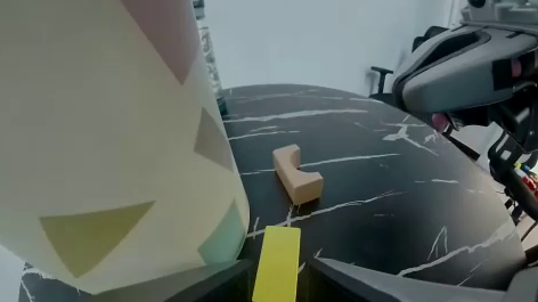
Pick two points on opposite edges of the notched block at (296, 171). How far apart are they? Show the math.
Physical size ≈ 6.5 cm
Edge pixels: (283, 147), (313, 200)
Apparent size = √((313 − 283)² + (200 − 147)²) = 61 px
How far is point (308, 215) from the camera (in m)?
0.16
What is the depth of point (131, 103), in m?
0.04
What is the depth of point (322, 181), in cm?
16.2
